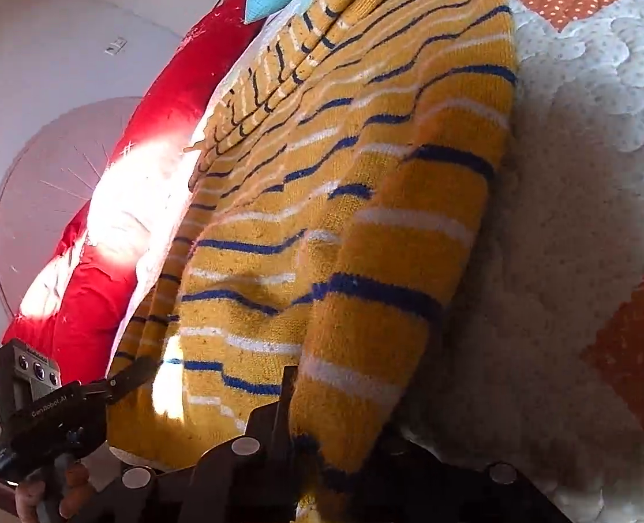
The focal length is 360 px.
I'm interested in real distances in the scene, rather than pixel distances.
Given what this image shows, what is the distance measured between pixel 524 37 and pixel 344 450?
0.160 m

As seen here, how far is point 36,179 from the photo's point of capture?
1.191 metres

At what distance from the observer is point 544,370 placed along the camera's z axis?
0.242 feet

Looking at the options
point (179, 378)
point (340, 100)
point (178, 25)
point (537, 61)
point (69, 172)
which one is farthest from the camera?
point (178, 25)

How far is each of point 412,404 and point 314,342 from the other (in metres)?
0.040

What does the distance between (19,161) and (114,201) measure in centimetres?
115.4

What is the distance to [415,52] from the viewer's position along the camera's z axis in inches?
5.69

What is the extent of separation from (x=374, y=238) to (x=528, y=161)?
58mm

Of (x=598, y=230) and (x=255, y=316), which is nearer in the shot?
(x=598, y=230)

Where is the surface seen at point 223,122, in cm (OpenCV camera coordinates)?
(-11.2, -16.2, 37.6)

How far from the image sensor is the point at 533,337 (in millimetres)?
79

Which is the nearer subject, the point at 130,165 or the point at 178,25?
the point at 130,165

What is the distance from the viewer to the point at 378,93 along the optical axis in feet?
0.501

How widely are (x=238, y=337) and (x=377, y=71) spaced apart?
15.3 cm

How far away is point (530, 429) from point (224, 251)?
181 mm

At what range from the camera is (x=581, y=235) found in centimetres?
7.5

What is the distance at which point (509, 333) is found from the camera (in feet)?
0.279

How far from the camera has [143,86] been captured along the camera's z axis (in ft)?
5.658

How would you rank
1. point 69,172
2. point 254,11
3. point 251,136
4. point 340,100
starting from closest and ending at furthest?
point 340,100, point 251,136, point 254,11, point 69,172

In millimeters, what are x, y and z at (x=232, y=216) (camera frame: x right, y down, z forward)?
(-58, -29, 225)

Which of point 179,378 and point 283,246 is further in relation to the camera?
point 179,378

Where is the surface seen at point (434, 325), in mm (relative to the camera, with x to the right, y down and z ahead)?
(27, 15, 82)

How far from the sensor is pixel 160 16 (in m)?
1.851
